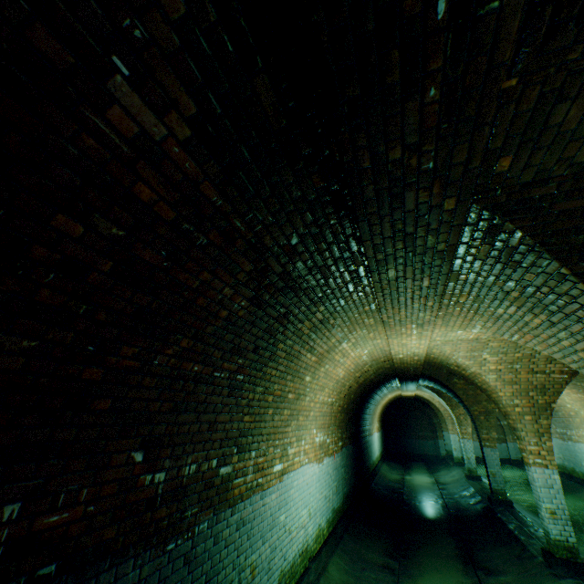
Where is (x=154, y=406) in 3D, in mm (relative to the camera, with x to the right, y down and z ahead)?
(-1124, 938, 2391)

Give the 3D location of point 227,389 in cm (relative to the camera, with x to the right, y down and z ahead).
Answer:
(-72, 109, 327)

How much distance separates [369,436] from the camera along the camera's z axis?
1554cm

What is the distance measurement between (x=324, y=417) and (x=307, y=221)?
20.2 feet

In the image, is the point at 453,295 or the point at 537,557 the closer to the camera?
the point at 453,295

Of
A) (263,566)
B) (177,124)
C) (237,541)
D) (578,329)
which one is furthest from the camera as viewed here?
(263,566)

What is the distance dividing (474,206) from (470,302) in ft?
6.98

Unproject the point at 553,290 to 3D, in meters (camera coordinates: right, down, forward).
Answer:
(2.61, -0.01, 2.91)

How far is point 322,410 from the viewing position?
7023mm

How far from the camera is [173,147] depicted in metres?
1.52

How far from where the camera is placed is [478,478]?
14320 mm

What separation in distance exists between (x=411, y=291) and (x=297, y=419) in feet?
11.0

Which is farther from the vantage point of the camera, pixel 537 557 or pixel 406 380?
pixel 406 380

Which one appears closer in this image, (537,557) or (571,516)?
(537,557)

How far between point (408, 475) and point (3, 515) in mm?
21068

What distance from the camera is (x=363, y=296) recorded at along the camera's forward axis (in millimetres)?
4039

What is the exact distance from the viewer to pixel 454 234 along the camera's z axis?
2525 mm

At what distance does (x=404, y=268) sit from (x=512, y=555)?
8621mm

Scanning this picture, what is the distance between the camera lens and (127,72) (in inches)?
48.1

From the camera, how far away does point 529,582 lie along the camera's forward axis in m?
5.86

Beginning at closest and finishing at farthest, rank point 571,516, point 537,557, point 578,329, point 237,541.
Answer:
point 578,329 < point 237,541 < point 537,557 < point 571,516

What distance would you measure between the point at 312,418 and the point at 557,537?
18.3 feet

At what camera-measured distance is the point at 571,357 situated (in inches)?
142
